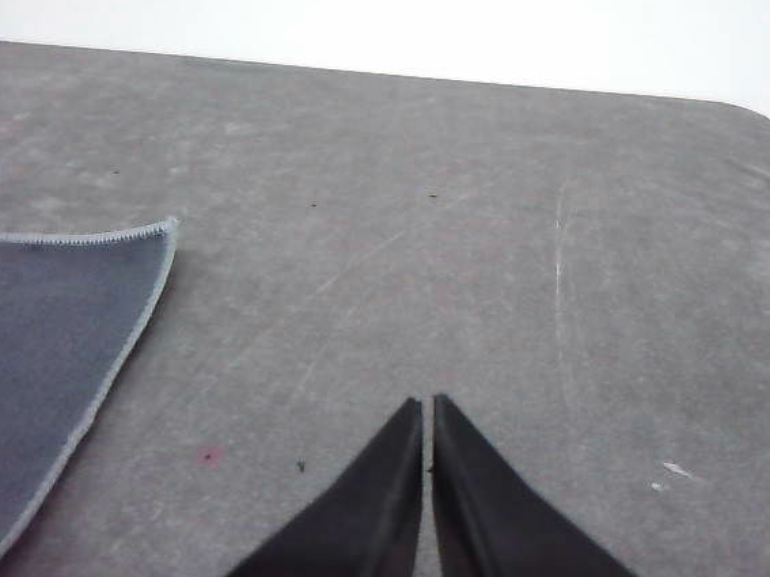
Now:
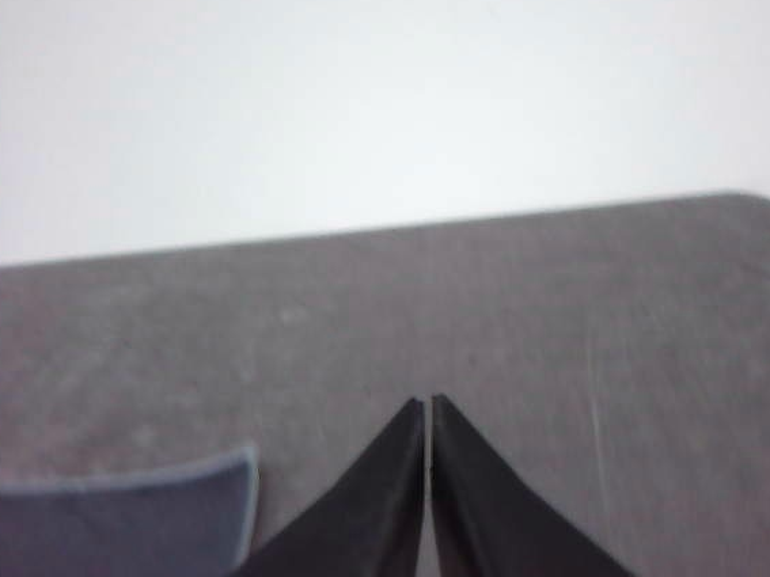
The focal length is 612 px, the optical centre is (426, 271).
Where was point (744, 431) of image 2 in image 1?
[712, 294]
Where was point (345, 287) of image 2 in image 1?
[303, 114]
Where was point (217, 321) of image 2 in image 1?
[151, 119]
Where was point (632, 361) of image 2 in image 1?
[603, 222]
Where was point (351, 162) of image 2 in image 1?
out of view
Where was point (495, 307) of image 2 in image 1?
[464, 157]
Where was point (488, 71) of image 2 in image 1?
out of view
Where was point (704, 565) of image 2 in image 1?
[657, 399]
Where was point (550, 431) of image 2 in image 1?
[509, 266]
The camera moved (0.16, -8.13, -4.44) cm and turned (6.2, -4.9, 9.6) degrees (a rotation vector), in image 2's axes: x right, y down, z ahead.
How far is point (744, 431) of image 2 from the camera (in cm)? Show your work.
Match in image 1: (712, 294)
Lens distortion: small
With the camera's turn undone = (712, 294) rotated by (-6.2, 4.9, -9.6) degrees = (786, 308)
Parallax in y = 308 − 431 = -123 px
Pixels from centre = 308 − 271 = 37 px
Depth = (focal length × move down − pixels from centre × move ahead) ÷ parallax = (612 × (-8.13) − 37 × (-4.44)) ÷ (-123) = (-4975.56 − (-164.28)) ÷ (-123) = -4811.28 ÷ (-123) = 39.1 cm
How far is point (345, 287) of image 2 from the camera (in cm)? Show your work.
Match in image 1: (303, 114)
Lens distortion: small
With the camera's turn undone = (303, 114) rotated by (-6.2, 4.9, -9.6) degrees = (340, 202)
Parallax in y = 202 − 287 = -85 px
Pixels from centre = 202 − 271 = -69 px
Depth = (focal length × move down − pixels from centre × move ahead) ÷ parallax = (612 × (-8.13) − (-69) × (-4.44)) ÷ (-85) = (-4975.56 − 306.36) ÷ (-85) = -5281.92 ÷ (-85) = 62.1 cm
